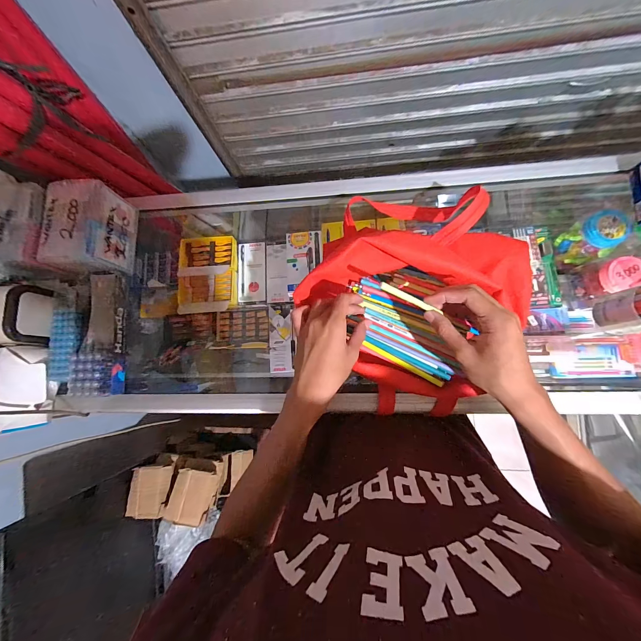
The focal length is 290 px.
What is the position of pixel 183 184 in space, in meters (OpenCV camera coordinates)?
(-0.503, -0.502, 1.054)

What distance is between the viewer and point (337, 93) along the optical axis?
694mm

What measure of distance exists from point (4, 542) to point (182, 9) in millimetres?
908

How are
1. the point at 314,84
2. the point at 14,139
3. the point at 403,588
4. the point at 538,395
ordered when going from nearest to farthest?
the point at 403,588 → the point at 538,395 → the point at 14,139 → the point at 314,84

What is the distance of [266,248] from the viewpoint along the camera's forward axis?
2.234 feet

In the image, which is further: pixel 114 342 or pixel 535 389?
pixel 114 342

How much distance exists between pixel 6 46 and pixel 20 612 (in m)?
0.871

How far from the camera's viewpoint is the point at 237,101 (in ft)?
2.308

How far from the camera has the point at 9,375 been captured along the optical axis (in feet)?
1.304

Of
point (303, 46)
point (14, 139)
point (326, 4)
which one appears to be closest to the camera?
point (14, 139)

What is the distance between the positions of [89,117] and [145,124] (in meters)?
0.327

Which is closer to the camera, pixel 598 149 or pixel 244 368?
pixel 598 149

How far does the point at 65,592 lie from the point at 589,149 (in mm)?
1608

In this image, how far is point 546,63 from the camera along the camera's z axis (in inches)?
24.40

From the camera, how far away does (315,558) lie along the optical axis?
222 mm

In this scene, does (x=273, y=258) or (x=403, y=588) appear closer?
(x=403, y=588)

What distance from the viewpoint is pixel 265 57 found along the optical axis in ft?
1.962

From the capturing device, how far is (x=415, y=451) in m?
0.340

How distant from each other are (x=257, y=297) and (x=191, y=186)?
694mm

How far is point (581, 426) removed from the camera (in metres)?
1.137

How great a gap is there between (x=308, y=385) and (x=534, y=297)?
0.539 meters

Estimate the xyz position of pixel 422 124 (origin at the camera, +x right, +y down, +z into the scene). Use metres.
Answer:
(0.276, -0.529, 0.773)

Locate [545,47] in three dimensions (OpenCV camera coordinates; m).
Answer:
(0.459, -0.558, 0.585)
